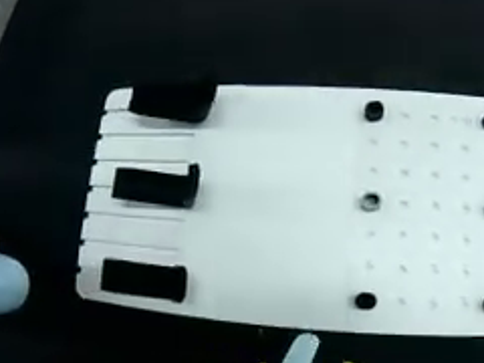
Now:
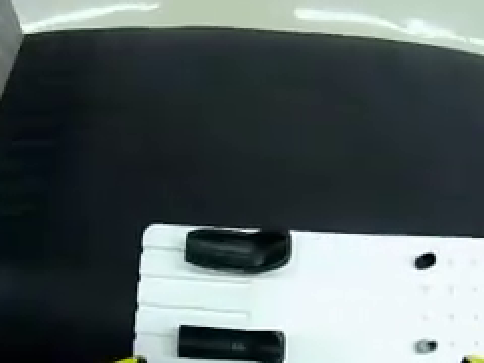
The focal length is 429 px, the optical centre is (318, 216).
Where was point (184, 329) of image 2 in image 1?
[118, 173]
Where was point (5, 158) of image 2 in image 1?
[11, 58]
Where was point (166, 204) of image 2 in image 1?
[136, 75]
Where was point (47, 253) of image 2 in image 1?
[33, 126]
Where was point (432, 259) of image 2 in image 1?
[381, 109]
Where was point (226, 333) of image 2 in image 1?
[155, 173]
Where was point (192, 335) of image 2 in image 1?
[124, 178]
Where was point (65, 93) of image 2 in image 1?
[64, 0]
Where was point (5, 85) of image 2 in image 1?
[15, 2]
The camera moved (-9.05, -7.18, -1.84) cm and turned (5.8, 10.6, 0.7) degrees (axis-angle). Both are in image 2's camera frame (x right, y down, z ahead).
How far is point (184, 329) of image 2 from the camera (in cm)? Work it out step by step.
Same point in image 1: (118, 173)
Lens distortion: too large to triangulate
Depth by eye ≈ 24.2 cm
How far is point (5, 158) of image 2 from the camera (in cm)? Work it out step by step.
Same point in image 1: (11, 58)
Lens distortion: too large to triangulate
Depth by eye ≈ 29.0 cm
